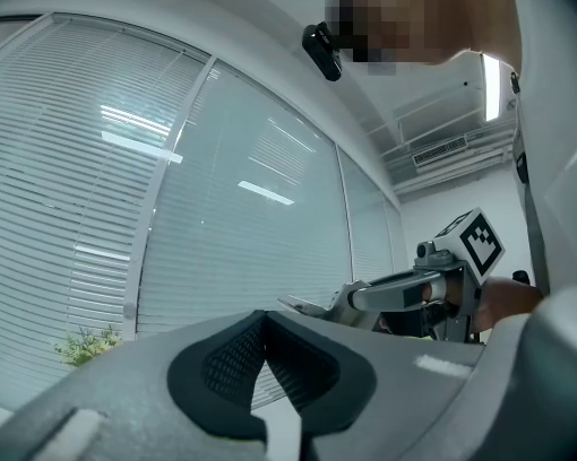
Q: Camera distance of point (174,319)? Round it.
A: 14 in
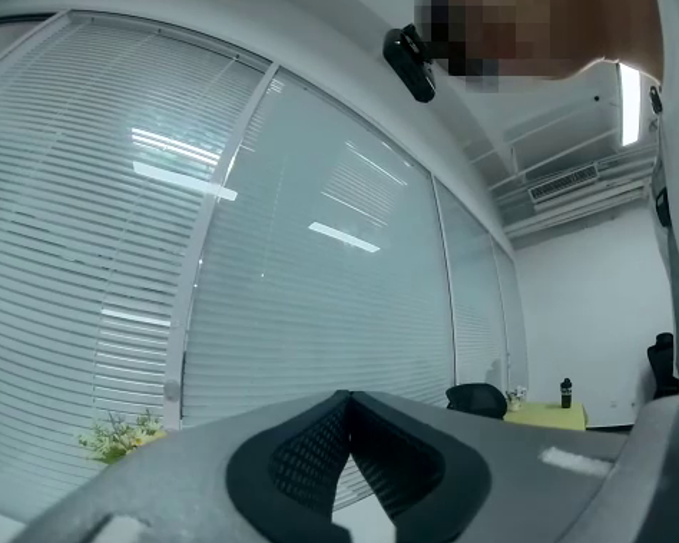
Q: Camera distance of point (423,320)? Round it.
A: 33 in
